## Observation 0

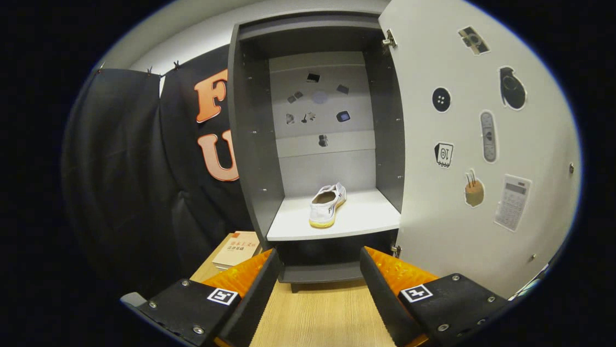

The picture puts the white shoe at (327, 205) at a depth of 405 mm.
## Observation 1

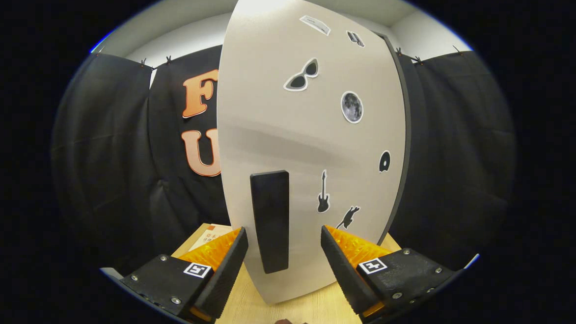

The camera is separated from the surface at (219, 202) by 751 mm.
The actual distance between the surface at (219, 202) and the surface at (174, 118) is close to 579 mm.
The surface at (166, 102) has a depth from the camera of 662 mm.
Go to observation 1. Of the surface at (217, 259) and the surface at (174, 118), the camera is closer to the surface at (217, 259).
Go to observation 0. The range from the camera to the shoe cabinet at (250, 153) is 362 mm.
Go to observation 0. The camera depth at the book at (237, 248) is 610 mm.
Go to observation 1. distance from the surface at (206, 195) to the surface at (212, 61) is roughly 818 mm
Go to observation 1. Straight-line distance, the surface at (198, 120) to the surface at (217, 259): 763 mm.
